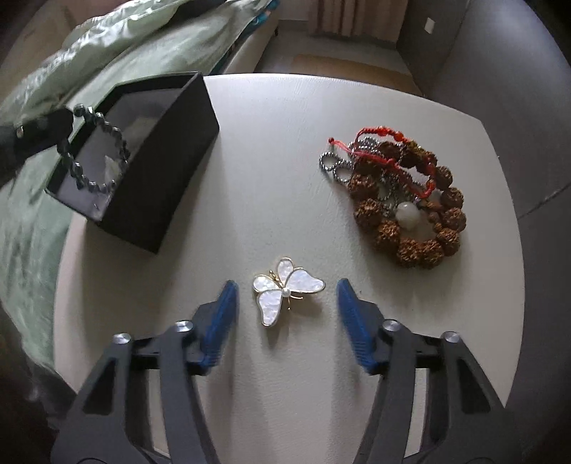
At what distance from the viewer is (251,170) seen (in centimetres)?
14.9

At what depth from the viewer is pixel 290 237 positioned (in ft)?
0.43

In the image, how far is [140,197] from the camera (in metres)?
0.10

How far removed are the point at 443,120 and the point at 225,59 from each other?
56.5cm

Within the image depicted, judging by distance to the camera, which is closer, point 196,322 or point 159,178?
point 196,322

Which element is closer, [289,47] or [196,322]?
[196,322]

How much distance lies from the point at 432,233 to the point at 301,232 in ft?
0.29

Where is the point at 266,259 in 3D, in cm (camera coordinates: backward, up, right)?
(-12.7, -1.8, -1.1)

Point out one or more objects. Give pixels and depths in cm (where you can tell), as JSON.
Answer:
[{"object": "butterfly brooch", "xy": [285, 291], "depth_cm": 11.5}, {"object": "dark bead bracelet", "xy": [96, 154]}, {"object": "black box", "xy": [142, 161], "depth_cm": 9.1}, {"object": "white table", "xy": [285, 375], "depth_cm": 10.3}]

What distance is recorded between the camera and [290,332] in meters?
0.11

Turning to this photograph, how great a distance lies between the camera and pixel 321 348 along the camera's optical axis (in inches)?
4.28

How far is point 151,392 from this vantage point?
0.09m

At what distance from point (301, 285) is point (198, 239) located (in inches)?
2.76

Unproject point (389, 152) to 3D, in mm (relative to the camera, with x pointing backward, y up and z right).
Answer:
(-128, 50, 68)

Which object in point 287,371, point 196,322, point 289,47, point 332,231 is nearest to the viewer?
point 196,322

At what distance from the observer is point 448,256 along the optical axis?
0.11m

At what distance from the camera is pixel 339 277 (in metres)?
0.12

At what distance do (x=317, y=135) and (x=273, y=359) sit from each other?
6.18 inches
